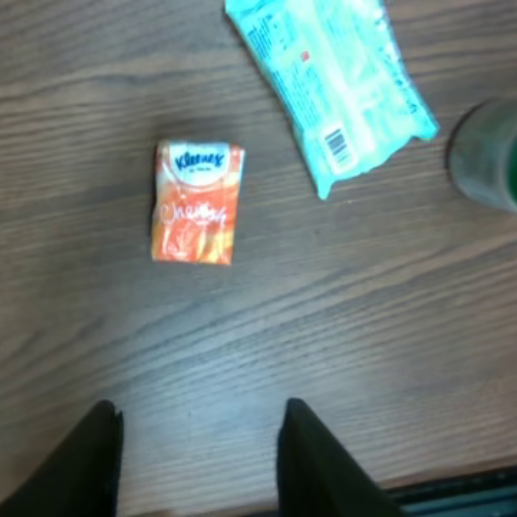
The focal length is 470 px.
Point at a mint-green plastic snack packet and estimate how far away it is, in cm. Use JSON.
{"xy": [320, 42], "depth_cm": 26.0}
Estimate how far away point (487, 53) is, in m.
0.286
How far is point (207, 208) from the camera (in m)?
0.284
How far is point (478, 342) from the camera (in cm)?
34.9
